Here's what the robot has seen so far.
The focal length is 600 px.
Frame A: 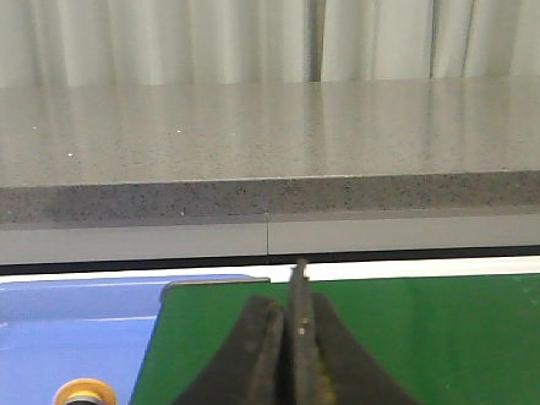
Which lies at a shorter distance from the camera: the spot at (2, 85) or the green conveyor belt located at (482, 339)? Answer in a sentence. Between the spot at (2, 85) and the green conveyor belt located at (482, 339), the one closer to the camera is the green conveyor belt located at (482, 339).
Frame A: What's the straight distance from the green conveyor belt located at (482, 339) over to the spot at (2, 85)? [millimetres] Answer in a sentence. The green conveyor belt located at (482, 339) and the spot at (2, 85) sit about 927 mm from each other.
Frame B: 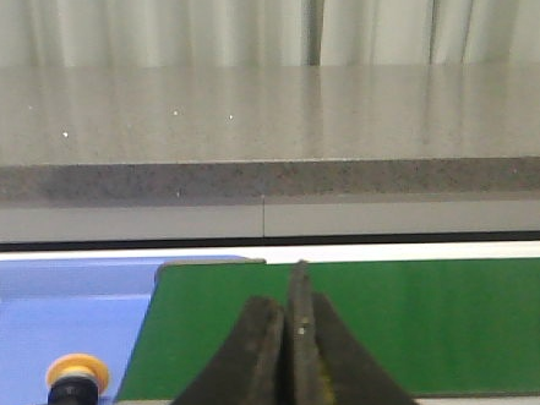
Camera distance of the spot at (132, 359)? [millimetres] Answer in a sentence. The camera is separated from the spot at (132, 359) by 330 mm.
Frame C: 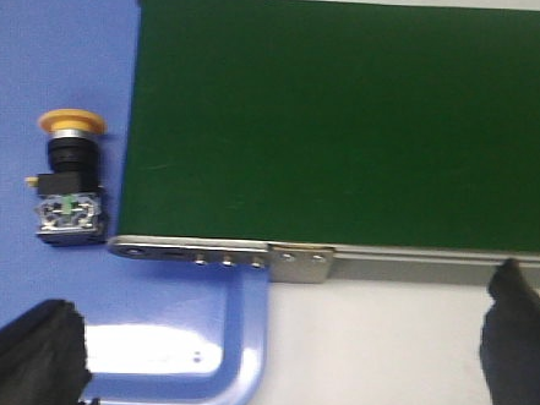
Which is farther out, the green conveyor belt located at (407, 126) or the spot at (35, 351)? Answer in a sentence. Of the green conveyor belt located at (407, 126) and the spot at (35, 351), the one farther from the camera is the green conveyor belt located at (407, 126).
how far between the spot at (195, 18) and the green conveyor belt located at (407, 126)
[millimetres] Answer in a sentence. Between the spot at (195, 18) and the green conveyor belt located at (407, 126), the distance is 130 mm.
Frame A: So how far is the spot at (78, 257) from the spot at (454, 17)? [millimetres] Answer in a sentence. The straight-line distance between the spot at (78, 257) and the spot at (454, 17) is 739 mm.
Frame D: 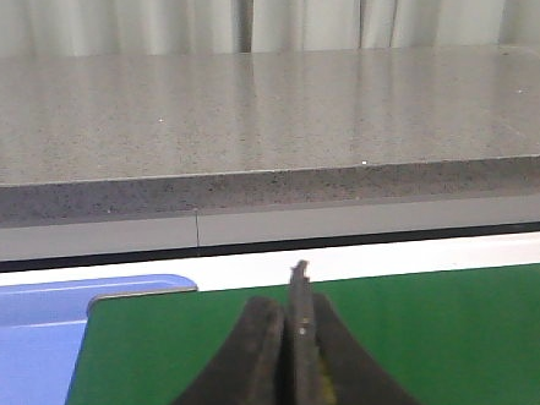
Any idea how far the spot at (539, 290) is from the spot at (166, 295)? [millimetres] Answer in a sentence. Measured point to point, the spot at (539, 290) and the spot at (166, 295) are 273 mm apart.
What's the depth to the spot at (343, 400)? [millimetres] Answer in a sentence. The distance from the camera to the spot at (343, 400) is 76 mm.
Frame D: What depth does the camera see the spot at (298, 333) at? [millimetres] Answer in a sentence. The image puts the spot at (298, 333) at a depth of 99 mm.
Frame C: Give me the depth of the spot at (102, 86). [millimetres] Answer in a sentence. The camera is separated from the spot at (102, 86) by 395 mm.
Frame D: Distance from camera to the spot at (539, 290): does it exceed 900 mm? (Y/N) N.
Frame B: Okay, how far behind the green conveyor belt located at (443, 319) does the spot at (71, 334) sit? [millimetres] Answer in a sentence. How much farther the spot at (71, 334) is than the green conveyor belt located at (443, 319) from the camera: 98 mm.
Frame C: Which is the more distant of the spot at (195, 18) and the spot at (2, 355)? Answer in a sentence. Comparing the spot at (2, 355) and the spot at (195, 18), the more distant object is the spot at (195, 18).
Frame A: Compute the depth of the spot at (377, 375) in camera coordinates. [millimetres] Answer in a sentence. In camera coordinates, the spot at (377, 375) has a depth of 80 mm.
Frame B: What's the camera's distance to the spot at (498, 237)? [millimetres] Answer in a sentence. The range from the camera to the spot at (498, 237) is 612 mm.
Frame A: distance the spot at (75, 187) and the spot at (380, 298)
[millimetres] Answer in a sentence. The straight-line distance between the spot at (75, 187) and the spot at (380, 298) is 309 mm.
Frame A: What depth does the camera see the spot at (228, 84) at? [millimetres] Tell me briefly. The depth of the spot at (228, 84) is 1031 mm.
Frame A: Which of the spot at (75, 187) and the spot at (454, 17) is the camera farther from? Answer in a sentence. Of the spot at (75, 187) and the spot at (454, 17), the one farther from the camera is the spot at (454, 17).
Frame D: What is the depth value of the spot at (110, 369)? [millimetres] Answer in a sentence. Judging by eye, the spot at (110, 369) is 366 mm from the camera.
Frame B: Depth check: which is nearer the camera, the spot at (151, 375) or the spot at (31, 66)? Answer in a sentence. Looking at the spot at (151, 375) and the spot at (31, 66), what sits nearer the lens is the spot at (151, 375).
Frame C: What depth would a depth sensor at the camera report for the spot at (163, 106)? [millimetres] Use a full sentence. The camera's distance to the spot at (163, 106) comes out to 317 mm.
